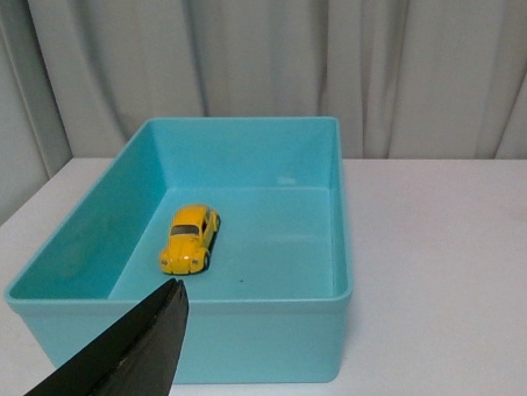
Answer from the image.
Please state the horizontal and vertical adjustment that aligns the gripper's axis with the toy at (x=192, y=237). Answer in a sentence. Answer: Move the gripper 0.141 m to the left and 0.207 m down.
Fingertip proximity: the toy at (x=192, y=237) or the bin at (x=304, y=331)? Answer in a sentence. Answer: That would be the bin.
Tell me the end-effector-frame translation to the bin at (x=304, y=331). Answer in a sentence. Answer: Measured from the fingertips in the gripper's frame, the bin at (x=304, y=331) lies 0.024 m to the left, 0.185 m down and 0.156 m forward.
